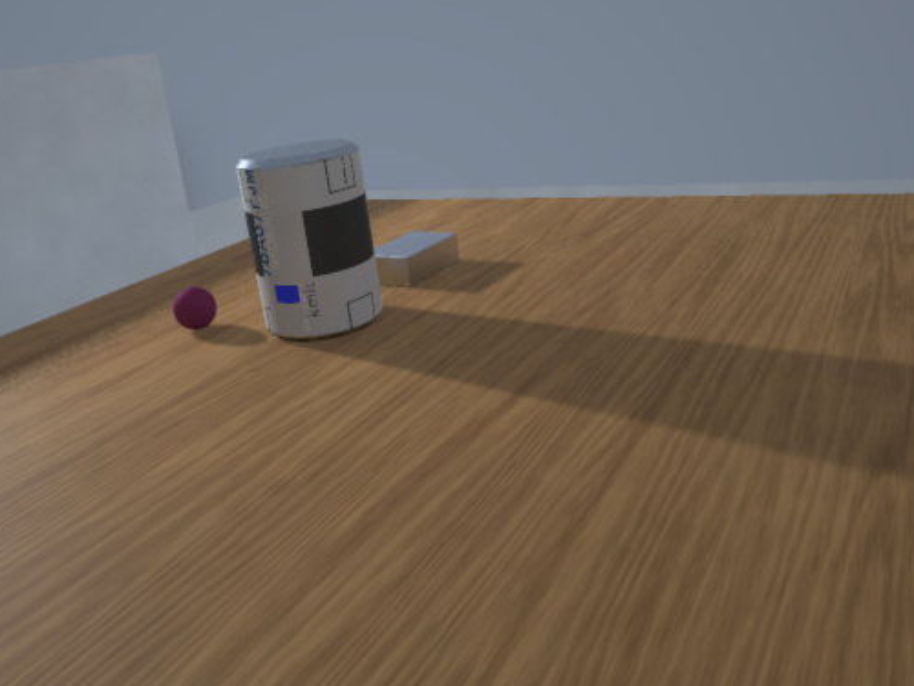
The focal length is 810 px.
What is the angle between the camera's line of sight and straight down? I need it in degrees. 69°
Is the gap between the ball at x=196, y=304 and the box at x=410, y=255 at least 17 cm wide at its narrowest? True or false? false
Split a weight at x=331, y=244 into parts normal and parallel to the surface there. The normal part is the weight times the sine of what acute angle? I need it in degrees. 0°
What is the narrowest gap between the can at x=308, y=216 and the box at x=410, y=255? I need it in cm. 3 cm
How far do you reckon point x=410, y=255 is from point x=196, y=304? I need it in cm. 15 cm
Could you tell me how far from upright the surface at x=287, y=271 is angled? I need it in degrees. 0°
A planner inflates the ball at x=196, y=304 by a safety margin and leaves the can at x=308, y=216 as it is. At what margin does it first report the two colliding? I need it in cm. 4 cm
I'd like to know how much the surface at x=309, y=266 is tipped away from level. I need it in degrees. 90°
